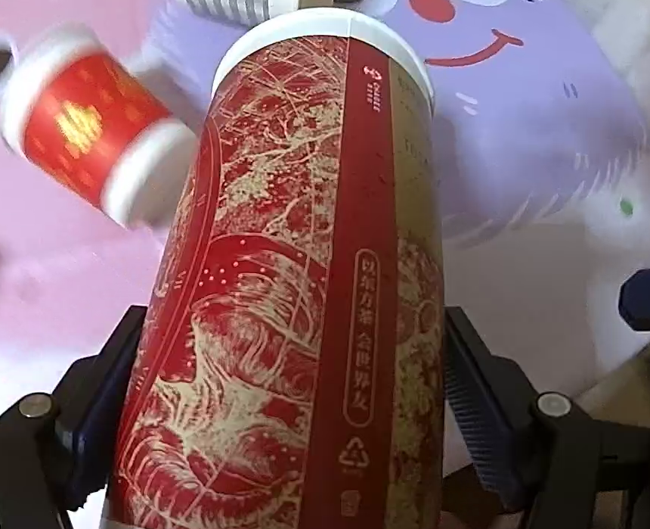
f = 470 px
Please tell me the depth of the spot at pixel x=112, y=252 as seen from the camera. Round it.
0.23 m.
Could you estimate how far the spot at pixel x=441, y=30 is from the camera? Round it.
0.31 m.
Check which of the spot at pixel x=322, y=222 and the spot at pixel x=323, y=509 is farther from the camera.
The spot at pixel x=322, y=222.
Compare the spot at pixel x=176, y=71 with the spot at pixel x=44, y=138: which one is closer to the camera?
The spot at pixel x=44, y=138.
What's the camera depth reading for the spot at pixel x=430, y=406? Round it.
0.09 m.
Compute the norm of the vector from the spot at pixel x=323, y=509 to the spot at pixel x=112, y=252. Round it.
0.20 m.
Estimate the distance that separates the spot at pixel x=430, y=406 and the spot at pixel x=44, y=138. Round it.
0.19 m.
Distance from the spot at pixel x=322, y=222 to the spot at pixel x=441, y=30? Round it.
0.29 m.
